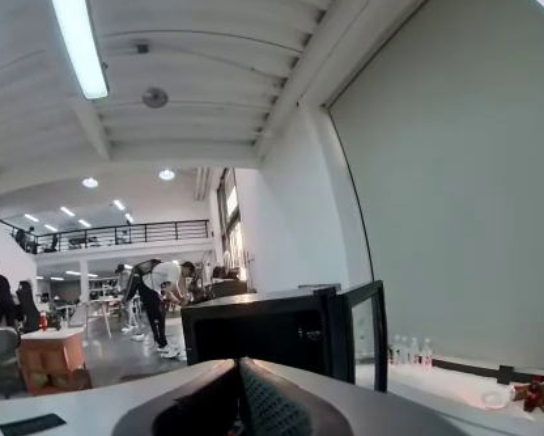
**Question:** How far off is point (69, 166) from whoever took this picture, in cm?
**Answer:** Approximately 179.4 cm.

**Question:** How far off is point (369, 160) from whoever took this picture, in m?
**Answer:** About 1.657 m.

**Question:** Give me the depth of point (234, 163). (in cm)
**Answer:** 292.0 cm or so.

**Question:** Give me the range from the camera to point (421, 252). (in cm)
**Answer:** Around 121.6 cm.

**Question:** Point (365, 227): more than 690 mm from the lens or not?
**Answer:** yep

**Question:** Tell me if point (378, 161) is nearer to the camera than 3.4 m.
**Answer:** yep

